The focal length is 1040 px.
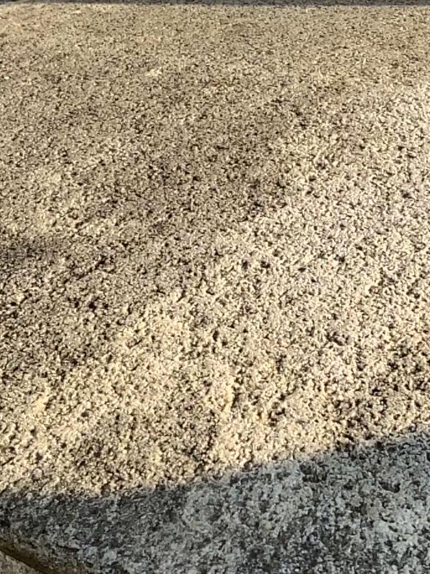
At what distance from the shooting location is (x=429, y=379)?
65 cm

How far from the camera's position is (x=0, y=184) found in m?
1.00

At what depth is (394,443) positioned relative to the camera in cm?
60

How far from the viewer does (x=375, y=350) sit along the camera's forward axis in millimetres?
683

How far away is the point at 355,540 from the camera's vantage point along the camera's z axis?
535mm

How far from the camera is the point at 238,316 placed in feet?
2.43

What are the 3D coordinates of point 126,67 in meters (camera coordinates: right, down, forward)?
(-0.11, -0.27, 1.30)

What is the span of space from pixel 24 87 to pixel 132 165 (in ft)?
1.03

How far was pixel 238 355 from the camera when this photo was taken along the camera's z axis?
70cm

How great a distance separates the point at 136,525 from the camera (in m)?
0.56

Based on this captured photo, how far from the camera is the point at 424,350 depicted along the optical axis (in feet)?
2.22

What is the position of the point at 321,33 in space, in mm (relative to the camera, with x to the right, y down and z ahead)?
(144, -341, 1391)

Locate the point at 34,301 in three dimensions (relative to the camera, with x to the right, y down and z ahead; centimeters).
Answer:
(-14, 1, 79)
